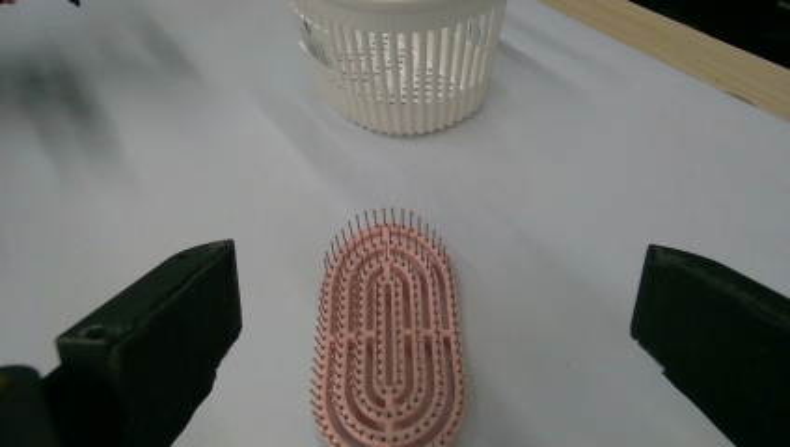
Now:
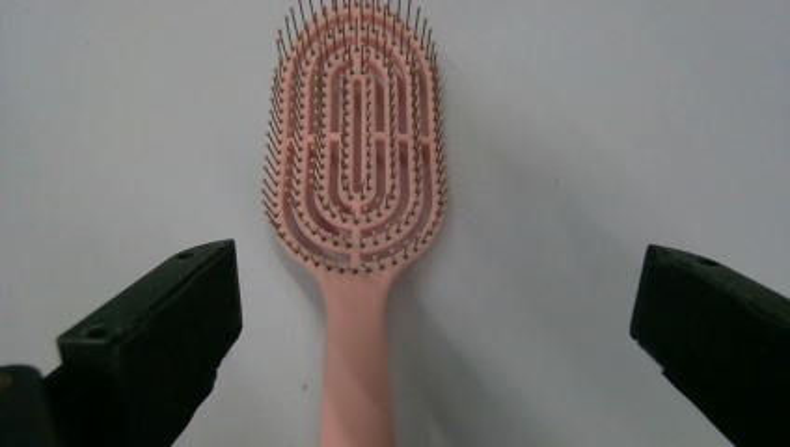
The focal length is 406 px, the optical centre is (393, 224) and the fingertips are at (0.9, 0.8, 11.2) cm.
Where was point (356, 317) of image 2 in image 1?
out of view
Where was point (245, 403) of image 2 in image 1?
out of view
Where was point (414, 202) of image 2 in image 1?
[439, 394]
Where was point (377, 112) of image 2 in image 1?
[404, 311]
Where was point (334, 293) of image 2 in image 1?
out of view
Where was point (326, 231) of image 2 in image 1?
[364, 425]
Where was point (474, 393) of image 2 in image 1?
out of view
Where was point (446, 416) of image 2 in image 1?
out of view
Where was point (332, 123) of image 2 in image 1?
[367, 322]
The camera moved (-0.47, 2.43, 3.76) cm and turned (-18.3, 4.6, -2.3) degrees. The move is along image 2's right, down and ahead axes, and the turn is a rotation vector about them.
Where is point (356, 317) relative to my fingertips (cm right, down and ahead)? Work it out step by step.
In image 1: out of view, so can't triangulate
Estimated depth ≈ 13.8 cm
Right of the camera = (x - centre x) × depth / focal length = (356 - 393) × 13.8 / 406 = -1.3 cm
Down from the camera = (y - centre y) × depth / focal length = (317 - 224) × 13.8 / 406 = 3.2 cm
Offset = (right, down, depth) - fingertips = (-1.3, 3.2, 13.8) - (0.9, 0.8, 11.2) = (-2.2, 2.4, 2.6) cm
Would closing now pinch that exact spot? no
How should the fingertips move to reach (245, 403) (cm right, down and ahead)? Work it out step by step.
In image 1: out of view, so can't triangulate
Estimated depth ≈ 14.9 cm
Right of the camera = (x - centre x) × depth / focal length = (245 - 393) × 14.9 / 406 = -5.4 cm
Down from the camera = (y - centre y) × depth / focal length = (403 - 224) × 14.9 / 406 = 6.6 cm
Offset = (right, down, depth) - fingertips = (-5.4, 6.6, 14.9) - (0.9, 0.8, 11.2) = (-6.3, 5.8, 3.7) cm
Would closing now pinch that exact spot? no
